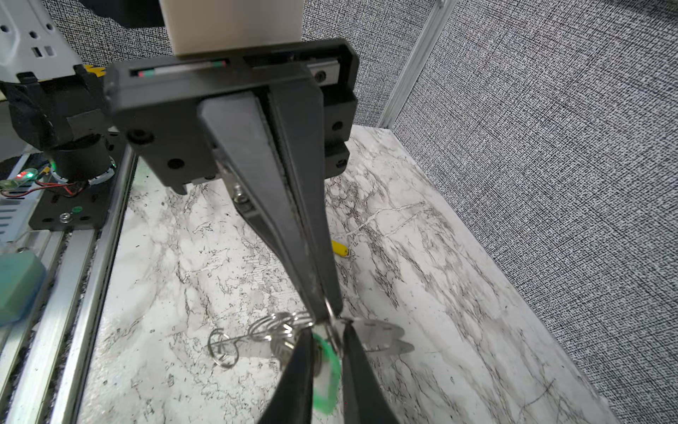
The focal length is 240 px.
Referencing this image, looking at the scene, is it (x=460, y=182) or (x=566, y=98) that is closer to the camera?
(x=566, y=98)

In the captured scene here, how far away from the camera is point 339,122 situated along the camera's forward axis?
13.4 centimetres

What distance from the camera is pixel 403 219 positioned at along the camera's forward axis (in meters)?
0.549

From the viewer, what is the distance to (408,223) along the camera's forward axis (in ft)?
1.782

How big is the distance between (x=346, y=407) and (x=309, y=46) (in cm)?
13.3

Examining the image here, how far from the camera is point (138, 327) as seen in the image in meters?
0.269

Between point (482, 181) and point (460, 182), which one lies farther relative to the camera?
point (460, 182)

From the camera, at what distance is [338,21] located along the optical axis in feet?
2.087

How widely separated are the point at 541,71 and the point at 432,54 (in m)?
0.322

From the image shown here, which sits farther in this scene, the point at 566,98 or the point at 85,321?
the point at 566,98

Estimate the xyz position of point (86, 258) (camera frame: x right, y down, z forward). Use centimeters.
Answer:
(-30.4, 6.5, 29.7)

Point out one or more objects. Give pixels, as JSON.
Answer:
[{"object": "green key", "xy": [327, 370]}]

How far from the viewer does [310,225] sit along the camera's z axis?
0.272ft

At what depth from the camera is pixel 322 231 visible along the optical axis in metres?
0.084

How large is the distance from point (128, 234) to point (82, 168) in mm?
108

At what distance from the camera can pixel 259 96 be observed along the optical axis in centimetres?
9.1

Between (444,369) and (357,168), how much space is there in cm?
42.9

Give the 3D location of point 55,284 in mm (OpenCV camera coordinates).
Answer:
(-311, 88, 270)
